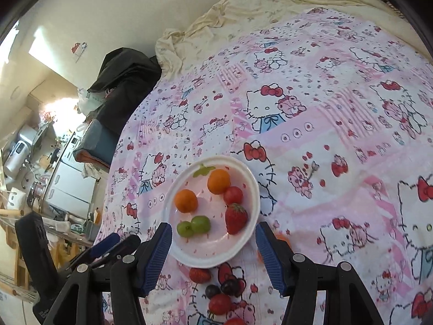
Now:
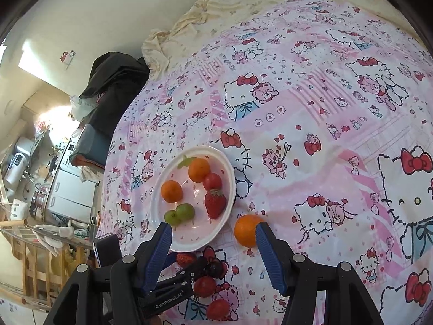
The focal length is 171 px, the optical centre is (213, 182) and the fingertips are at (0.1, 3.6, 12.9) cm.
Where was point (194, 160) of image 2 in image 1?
[213, 171]
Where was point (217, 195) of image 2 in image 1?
[239, 211]
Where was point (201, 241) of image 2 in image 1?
[218, 257]
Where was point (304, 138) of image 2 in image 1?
[331, 158]
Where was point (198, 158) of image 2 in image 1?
[217, 169]
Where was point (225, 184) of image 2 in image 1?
[247, 199]
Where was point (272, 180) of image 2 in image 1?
[297, 198]
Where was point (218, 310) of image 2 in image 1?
out of view
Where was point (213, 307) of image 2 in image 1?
[227, 324]
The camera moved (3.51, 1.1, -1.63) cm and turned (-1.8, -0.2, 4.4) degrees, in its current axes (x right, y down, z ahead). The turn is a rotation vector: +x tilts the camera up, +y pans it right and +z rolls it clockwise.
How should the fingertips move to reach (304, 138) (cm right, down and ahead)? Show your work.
Match in image 1: (331, 158)
Lens distortion: too large to triangulate
Depth by eye ≈ 20.8 cm
Right of the camera ≈ 12.7 cm
Down from the camera ≈ -6.2 cm
From the fingertips = (right, down, depth) − fingertips = (12.7, -6.2, 20.8) − (0.1, 3.6, 12.9) = (12.6, -9.8, 7.9) cm
If I closed now, would that point be between the fingertips? no
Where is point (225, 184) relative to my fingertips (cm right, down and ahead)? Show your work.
Match in image 1: (247, 199)
Lens distortion: small
Without the rotation = (247, 199) rotated by (1.8, 0.2, -4.4) degrees = (249, 191)
Disparity in x = 249 − 225 = 24 px
Pixels from centre = 249 − 213 = 36 px
Depth = (focal length × move right − pixels from centre × move ahead) ÷ disparity = (171 × 3.51 − 36 × (-1.63)) ÷ 24 = (600.21 − (-58.68)) ÷ 24 = 658.89 ÷ 24 = 27.5 cm
Right of the camera = (x − centre x) × depth ÷ focal length = (225 − 213) × 27.5 ÷ 171 = 1.9 cm
Down from the camera = (y − centre y) × depth ÷ focal length = (184 − 182) × 27.5 ÷ 171 = 0.3 cm
From the fingertips = (right, down, depth) − fingertips = (1.9, 0.3, 27.5) − (0.1, 3.6, 12.9) = (1.8, -3.3, 14.6) cm
If I closed now, would that point be between the fingertips? no
